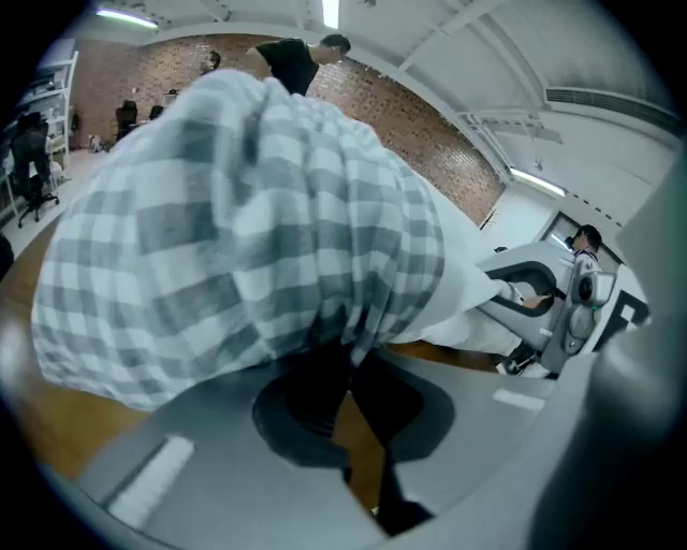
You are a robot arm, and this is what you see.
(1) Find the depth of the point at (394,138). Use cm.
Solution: approx. 249.5 centimeters
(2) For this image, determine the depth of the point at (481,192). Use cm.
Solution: approx. 343.2 centimeters
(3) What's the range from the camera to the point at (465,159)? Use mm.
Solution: approx. 2852 millimeters
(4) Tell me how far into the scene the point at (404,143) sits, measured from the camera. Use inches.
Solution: approx. 101.2 inches
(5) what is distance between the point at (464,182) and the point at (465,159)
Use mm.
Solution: approx. 556 millimeters
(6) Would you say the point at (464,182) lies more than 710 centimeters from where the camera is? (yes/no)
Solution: no
